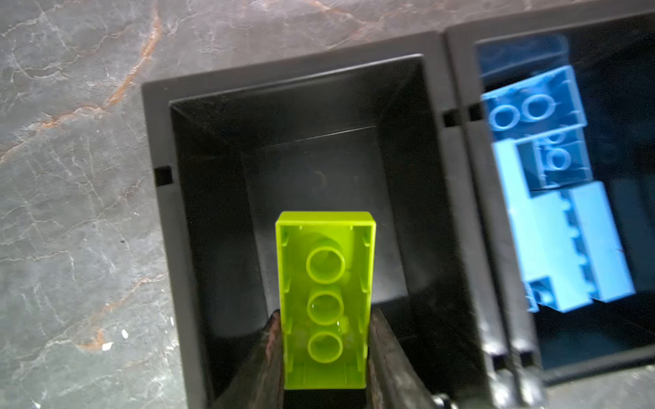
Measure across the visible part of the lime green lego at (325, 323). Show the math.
Physical size ≈ 6.3 cm
Edges: (325, 212), (325, 388)
Size in the image = 388 - 212 = 176 px
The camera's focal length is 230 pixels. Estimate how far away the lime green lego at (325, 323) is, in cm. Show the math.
Distance from the camera = focal length × physical size / size in the image = 230 × 6.3 / 176 = 8.2 cm
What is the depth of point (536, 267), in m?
0.109
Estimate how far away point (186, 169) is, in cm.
9.1
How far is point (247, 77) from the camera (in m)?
0.089
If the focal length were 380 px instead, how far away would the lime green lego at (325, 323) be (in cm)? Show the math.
Distance from the camera = focal length × physical size / size in the image = 380 × 6.3 / 176 = 13.6 cm
